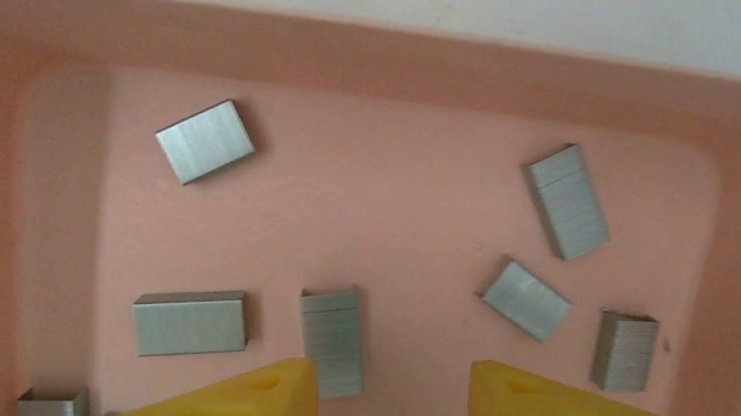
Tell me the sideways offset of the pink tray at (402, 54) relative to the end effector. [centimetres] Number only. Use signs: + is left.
-0.1
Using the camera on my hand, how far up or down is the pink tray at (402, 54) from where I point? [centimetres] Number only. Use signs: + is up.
+6.0
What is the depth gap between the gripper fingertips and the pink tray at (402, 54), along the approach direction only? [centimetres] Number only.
1.2
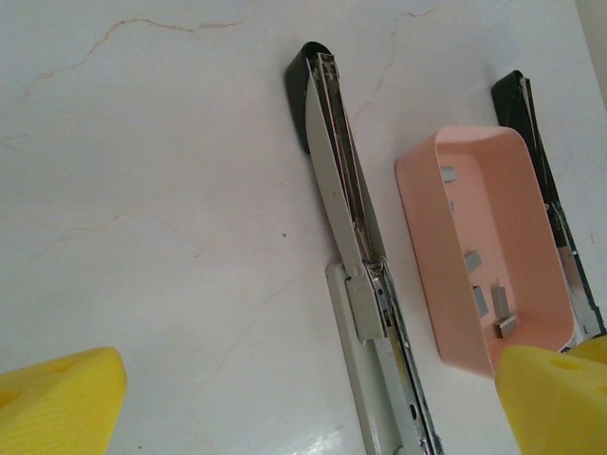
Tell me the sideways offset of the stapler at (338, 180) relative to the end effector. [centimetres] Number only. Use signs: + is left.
-1.7
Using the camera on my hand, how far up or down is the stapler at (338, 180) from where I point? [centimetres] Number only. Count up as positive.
+0.2
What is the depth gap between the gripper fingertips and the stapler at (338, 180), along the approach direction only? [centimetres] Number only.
14.0
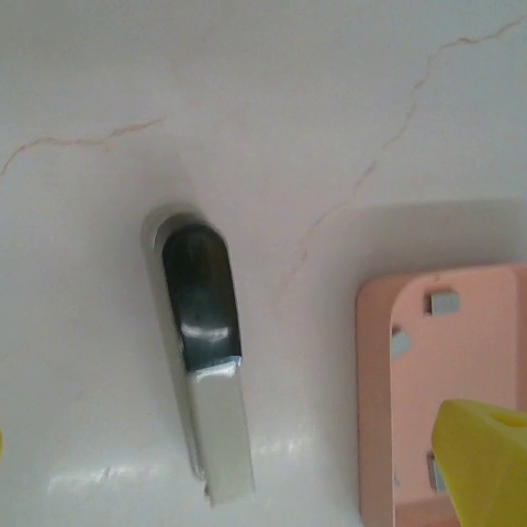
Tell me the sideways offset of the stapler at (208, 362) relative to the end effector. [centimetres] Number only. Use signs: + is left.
+0.2
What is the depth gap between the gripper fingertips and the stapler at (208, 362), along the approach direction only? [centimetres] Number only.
7.9
